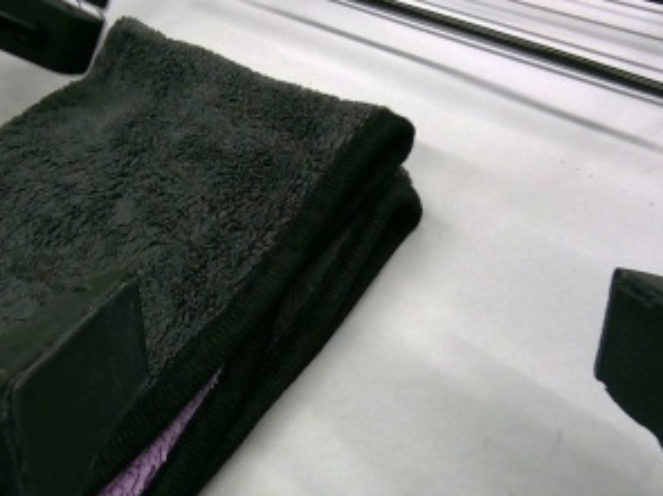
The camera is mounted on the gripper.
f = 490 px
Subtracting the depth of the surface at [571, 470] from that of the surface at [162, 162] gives 45 mm.
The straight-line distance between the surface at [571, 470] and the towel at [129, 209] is 140 mm.
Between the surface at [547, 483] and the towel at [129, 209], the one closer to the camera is the surface at [547, 483].
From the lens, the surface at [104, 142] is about 170 mm away.
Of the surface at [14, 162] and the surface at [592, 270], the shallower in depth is the surface at [592, 270].
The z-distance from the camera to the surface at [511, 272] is 145 mm.
